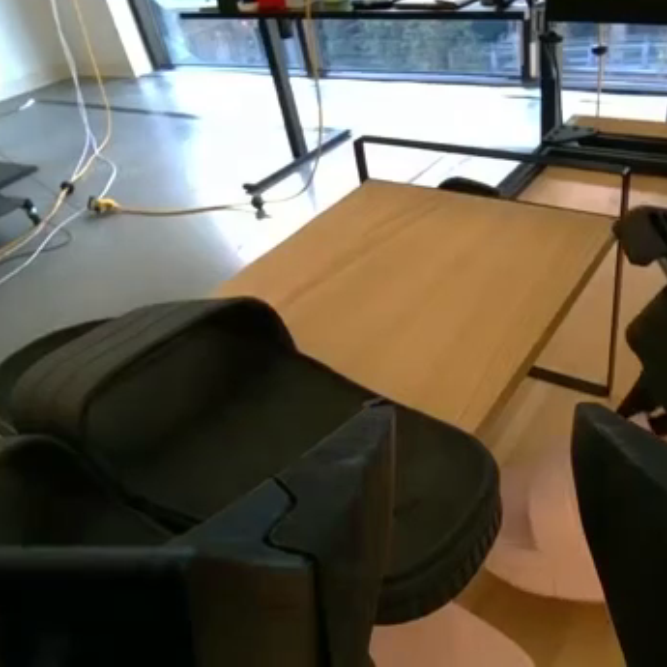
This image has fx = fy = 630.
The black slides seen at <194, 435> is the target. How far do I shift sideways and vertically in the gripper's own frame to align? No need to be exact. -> Go 0.10 m to the left and 0.07 m down.
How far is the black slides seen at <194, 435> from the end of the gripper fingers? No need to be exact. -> It measures 0.16 m.
